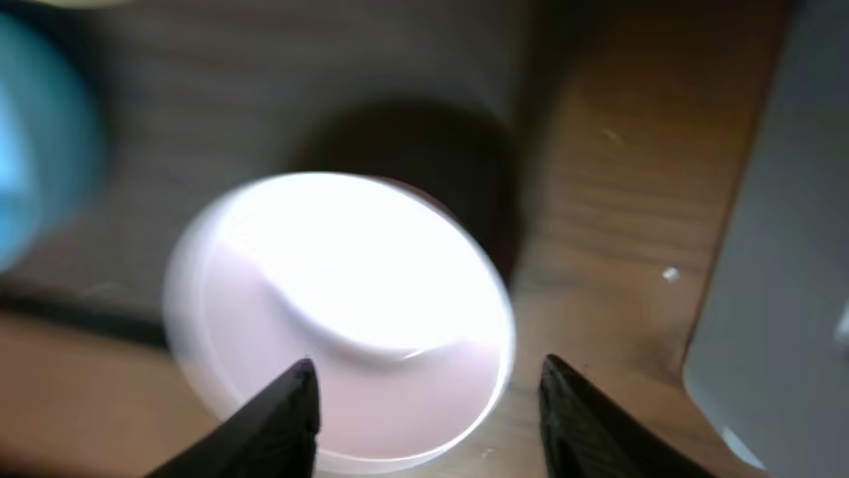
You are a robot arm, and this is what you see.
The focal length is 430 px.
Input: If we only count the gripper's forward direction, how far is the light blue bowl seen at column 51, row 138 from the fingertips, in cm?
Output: 10.2 centimeters
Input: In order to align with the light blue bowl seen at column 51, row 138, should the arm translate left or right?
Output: Left
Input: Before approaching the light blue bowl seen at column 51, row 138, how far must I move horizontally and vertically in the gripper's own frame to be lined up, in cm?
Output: Left by 15.1 centimeters and up by 3.5 centimeters
